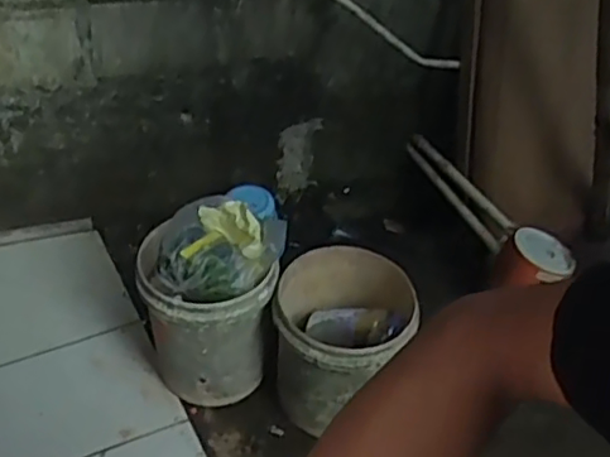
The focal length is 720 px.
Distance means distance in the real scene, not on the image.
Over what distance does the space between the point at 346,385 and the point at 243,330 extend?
27.0 centimetres

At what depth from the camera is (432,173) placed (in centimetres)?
252.3

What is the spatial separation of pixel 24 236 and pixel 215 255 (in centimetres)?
97.8

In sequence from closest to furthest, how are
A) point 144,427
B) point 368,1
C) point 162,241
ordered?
point 162,241 → point 144,427 → point 368,1

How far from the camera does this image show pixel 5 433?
1748mm

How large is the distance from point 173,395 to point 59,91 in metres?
0.895

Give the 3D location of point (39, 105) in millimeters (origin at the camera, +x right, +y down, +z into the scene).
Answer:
(-744, -346, 1995)

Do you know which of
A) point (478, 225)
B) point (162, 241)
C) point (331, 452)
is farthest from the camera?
point (478, 225)

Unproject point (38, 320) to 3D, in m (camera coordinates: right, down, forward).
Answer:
(-0.846, 0.291, 2.249)

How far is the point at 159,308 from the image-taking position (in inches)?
62.80

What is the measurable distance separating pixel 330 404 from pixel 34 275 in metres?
1.089

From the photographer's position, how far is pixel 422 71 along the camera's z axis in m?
2.295

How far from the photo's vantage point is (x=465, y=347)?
0.408 meters

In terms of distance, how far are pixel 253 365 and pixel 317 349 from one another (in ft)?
1.022

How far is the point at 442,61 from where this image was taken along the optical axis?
2275 mm

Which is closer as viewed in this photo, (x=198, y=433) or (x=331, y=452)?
(x=331, y=452)

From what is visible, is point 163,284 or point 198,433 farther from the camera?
point 198,433

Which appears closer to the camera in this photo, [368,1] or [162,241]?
[162,241]

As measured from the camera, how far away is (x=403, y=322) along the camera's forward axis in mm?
1708

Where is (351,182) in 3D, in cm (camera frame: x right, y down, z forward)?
(16.8, -16.6, 261.9)

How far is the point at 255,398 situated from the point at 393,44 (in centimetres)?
112.2

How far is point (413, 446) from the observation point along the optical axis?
1.271 ft

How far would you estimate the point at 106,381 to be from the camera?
1.848m
